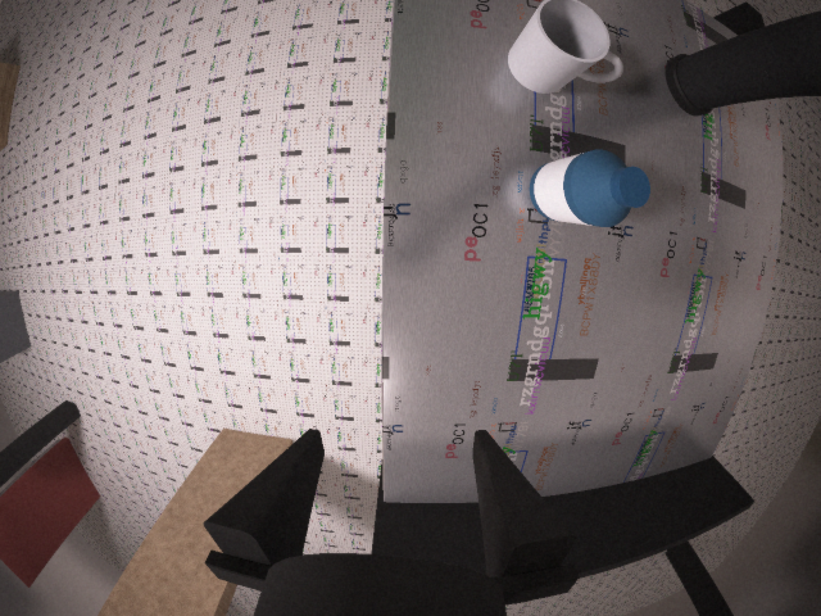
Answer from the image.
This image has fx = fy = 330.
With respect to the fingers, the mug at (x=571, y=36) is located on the right.
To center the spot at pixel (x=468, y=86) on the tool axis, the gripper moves 6 cm to the right and 22 cm up.
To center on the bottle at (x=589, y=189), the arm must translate right.
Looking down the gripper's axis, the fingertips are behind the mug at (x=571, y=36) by 21 cm.
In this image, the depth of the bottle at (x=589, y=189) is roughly 22 cm.
